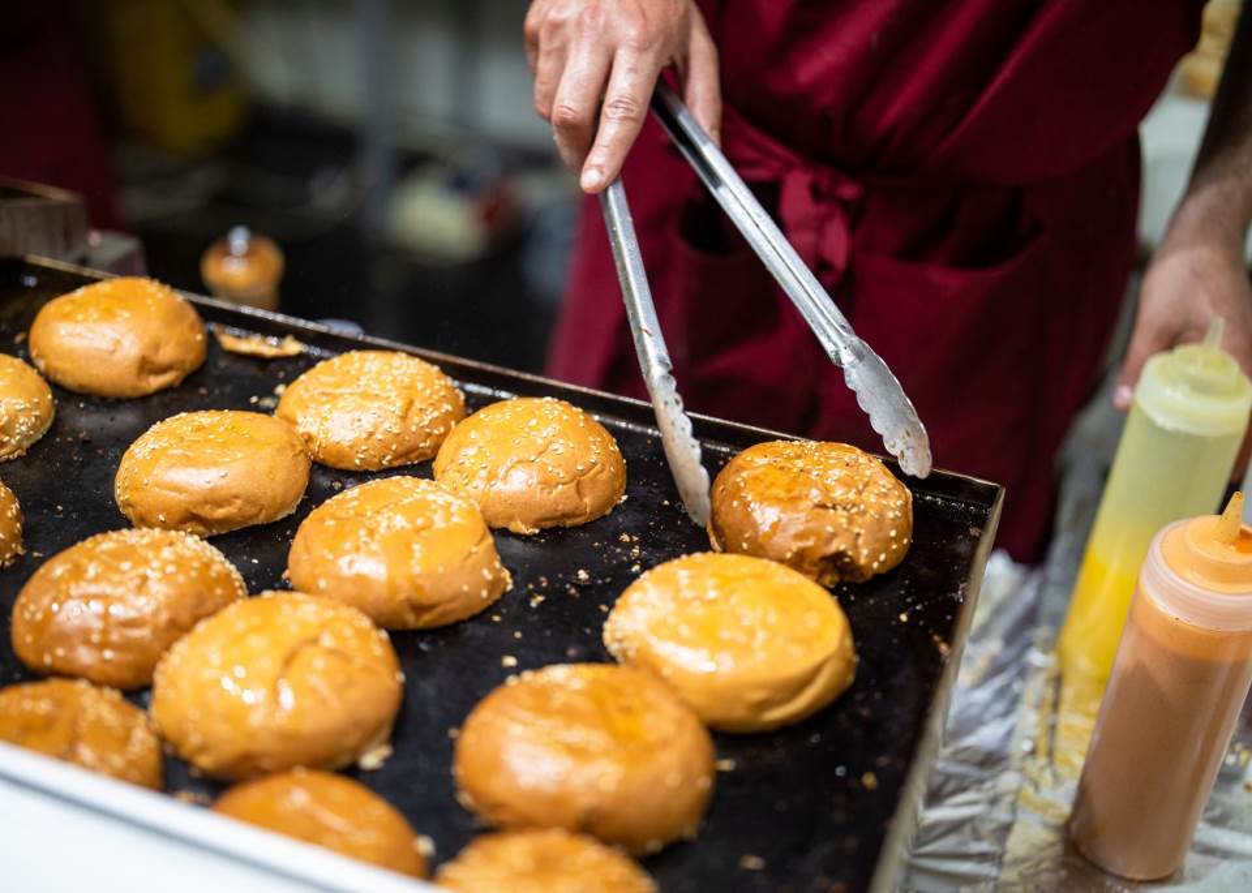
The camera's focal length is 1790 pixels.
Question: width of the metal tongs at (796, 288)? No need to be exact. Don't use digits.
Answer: one hundred millimetres

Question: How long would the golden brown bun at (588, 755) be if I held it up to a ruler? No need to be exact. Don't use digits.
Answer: one hundred nine millimetres

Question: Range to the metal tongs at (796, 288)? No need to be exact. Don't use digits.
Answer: nine hundred eleven millimetres

